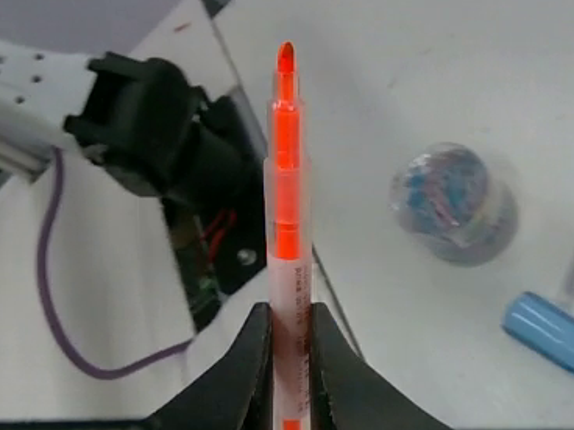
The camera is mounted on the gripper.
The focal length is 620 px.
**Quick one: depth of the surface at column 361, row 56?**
Approx. 50.3 cm

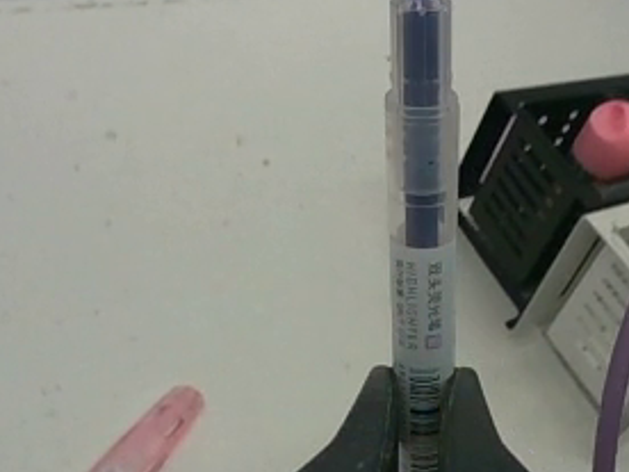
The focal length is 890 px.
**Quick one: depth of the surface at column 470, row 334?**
Approx. 60.6 cm

